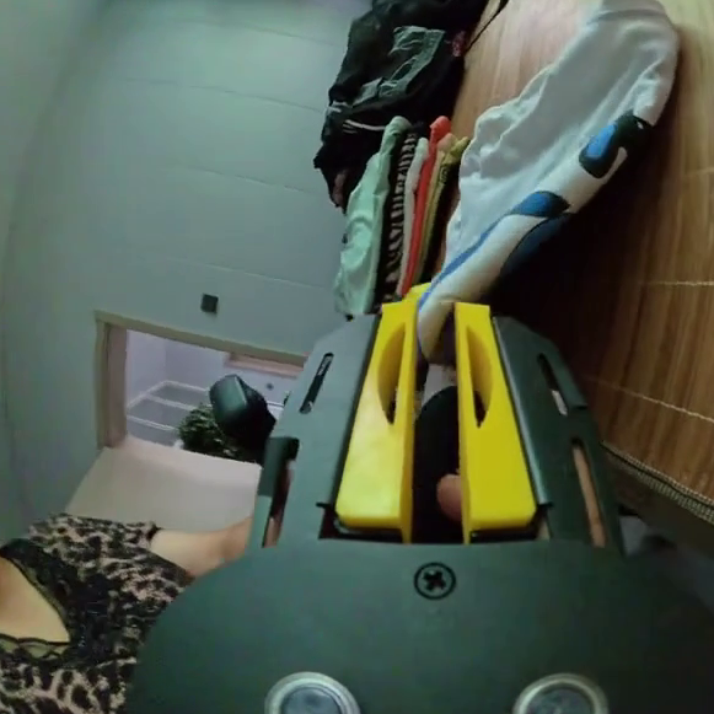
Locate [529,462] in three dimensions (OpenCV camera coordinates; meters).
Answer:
(0.035, 0.023, 0.065)

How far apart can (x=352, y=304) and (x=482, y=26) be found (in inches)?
31.40

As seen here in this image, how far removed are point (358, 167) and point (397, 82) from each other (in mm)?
362

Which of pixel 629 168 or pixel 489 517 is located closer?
pixel 489 517

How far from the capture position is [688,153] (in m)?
0.119

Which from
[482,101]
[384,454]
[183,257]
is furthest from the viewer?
[183,257]

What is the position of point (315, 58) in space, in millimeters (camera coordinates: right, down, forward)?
(-428, -2021, 1850)

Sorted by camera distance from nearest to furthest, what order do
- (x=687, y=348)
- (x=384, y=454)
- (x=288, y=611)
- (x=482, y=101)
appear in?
(x=288, y=611)
(x=384, y=454)
(x=687, y=348)
(x=482, y=101)

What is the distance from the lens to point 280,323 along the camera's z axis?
222.3 centimetres

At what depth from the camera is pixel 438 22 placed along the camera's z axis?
0.657 m

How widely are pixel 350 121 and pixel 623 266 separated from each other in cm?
110.7

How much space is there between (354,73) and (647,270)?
1.159m

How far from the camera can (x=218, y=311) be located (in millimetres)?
2173

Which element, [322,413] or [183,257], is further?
[183,257]

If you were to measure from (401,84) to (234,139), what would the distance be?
5.576ft

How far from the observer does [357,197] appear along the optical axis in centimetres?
82.4

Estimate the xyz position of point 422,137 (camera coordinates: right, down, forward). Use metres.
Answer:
(0.109, -0.431, 0.580)

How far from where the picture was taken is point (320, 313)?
7.330 feet

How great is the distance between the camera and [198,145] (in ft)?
6.387

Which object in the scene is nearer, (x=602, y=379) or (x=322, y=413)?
(x=322, y=413)

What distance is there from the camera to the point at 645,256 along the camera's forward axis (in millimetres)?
160

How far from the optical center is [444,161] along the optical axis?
572mm

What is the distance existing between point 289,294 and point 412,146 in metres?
1.703
